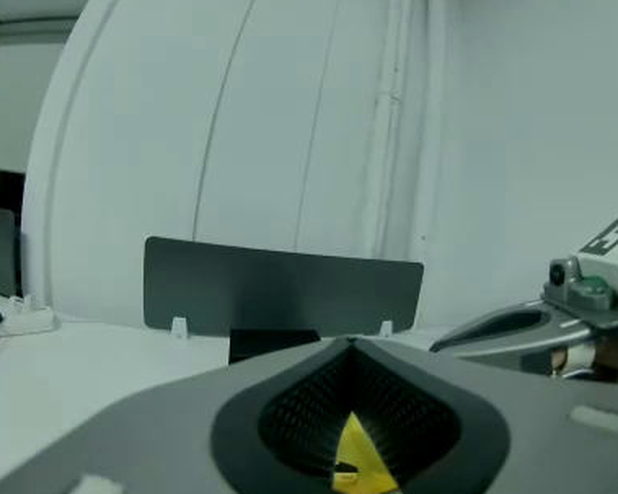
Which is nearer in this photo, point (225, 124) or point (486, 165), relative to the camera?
point (225, 124)

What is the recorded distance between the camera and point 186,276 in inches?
23.37

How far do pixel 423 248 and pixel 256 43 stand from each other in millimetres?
895

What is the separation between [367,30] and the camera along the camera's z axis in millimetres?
714

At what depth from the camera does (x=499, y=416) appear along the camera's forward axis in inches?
1.57

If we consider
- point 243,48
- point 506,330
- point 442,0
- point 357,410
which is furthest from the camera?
point 442,0

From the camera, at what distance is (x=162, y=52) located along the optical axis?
58.1 cm

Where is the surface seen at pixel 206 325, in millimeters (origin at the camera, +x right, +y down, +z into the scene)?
(-268, 205, 628)

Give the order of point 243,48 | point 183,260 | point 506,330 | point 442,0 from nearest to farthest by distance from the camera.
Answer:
point 506,330 → point 183,260 → point 243,48 → point 442,0

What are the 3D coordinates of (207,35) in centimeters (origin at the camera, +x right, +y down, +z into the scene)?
(-35.0, -65.4, 60.3)

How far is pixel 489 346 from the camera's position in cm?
12.3

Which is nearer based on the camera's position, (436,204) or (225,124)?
(225,124)

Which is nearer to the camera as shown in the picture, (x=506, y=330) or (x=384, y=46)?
(x=506, y=330)

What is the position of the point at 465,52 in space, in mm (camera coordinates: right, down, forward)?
(746, -953, 832)

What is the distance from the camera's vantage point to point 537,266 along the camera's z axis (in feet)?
1.91

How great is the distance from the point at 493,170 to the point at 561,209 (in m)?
0.31

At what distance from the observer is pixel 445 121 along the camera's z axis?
2.751 feet

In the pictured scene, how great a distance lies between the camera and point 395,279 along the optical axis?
740 mm

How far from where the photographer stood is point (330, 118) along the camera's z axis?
74.1 cm

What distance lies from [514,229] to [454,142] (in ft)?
1.47

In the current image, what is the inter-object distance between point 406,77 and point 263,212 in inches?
30.51

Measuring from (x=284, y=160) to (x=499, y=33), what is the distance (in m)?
1.13

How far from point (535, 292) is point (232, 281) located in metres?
0.89
